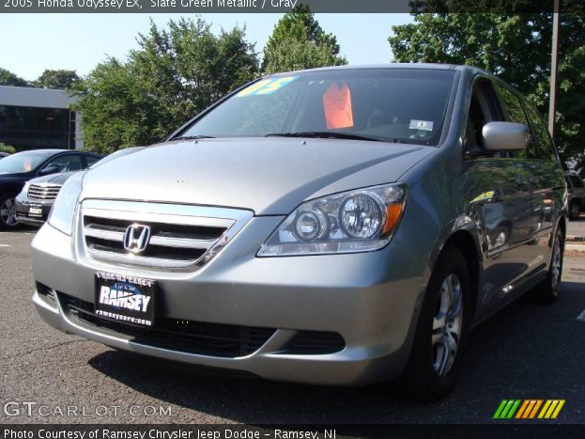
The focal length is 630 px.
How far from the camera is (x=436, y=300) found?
2.76 m

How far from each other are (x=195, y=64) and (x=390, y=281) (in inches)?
1312

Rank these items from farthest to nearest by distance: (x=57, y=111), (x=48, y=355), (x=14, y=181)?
(x=57, y=111) → (x=14, y=181) → (x=48, y=355)

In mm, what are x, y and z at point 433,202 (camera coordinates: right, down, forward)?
(618, -74, 2778)

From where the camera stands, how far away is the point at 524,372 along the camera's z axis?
3.52 metres

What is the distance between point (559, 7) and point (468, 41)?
11.4 m

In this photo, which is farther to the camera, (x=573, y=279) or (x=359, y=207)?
(x=573, y=279)

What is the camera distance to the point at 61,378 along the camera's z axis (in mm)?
3144

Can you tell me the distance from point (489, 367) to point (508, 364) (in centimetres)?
14

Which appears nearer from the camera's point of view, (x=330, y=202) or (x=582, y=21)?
(x=330, y=202)

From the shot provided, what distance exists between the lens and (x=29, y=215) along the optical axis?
32.8ft

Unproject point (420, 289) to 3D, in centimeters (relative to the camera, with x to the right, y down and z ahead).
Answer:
(53, 29, 261)

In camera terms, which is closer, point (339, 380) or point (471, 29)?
point (339, 380)

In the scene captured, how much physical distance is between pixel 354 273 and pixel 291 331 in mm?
339

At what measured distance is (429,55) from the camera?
83.8 ft

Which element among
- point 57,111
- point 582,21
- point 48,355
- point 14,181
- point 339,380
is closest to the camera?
point 339,380

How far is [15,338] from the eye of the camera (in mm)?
3810

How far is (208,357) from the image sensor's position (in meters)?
2.54

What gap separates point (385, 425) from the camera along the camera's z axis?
2.71 meters

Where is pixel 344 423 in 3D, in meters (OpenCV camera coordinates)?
(0.22, 0.88, 2.72)

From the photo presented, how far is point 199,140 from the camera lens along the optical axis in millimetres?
3608

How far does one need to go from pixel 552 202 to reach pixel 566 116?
20.8 meters

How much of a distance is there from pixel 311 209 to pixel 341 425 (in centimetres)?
94
